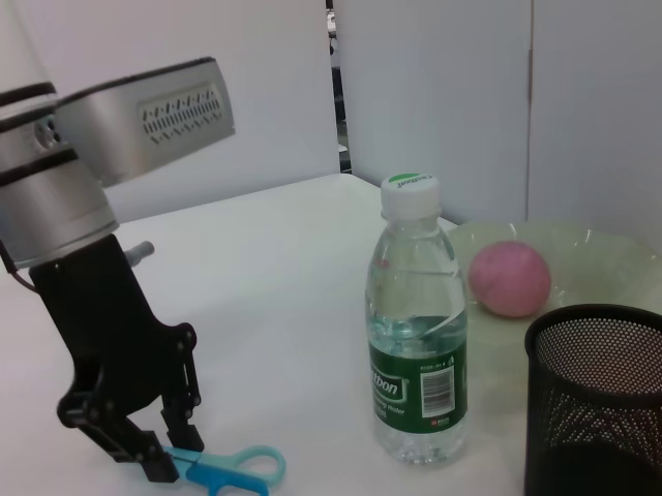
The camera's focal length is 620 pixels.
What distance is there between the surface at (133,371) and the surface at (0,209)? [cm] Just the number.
11.0
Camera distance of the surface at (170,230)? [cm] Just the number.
80.5
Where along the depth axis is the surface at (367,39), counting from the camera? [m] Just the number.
0.827
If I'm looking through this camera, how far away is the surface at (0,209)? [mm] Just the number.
308
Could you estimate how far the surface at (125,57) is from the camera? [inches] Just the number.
31.6
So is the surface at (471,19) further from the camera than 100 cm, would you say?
no
